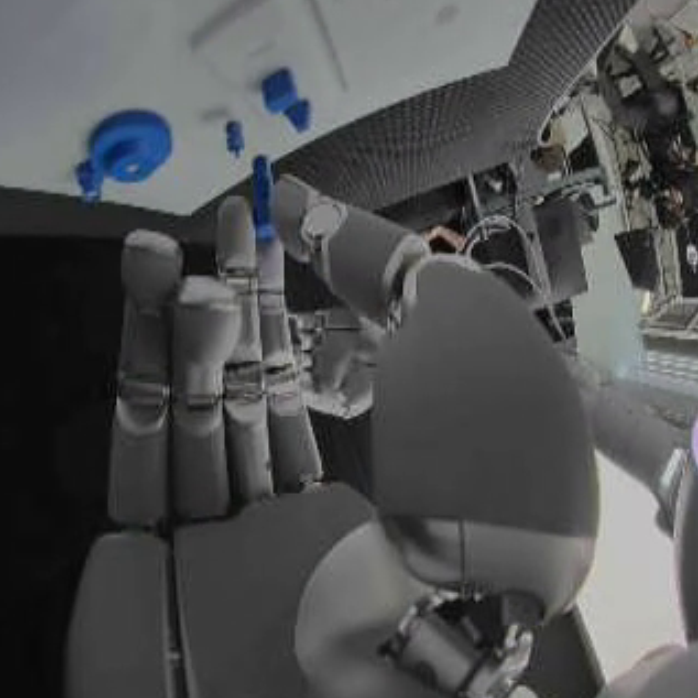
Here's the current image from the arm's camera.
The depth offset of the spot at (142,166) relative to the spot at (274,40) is 3 centimetres.
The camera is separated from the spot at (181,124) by 16 centimetres.
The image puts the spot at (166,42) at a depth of 10 centimetres.
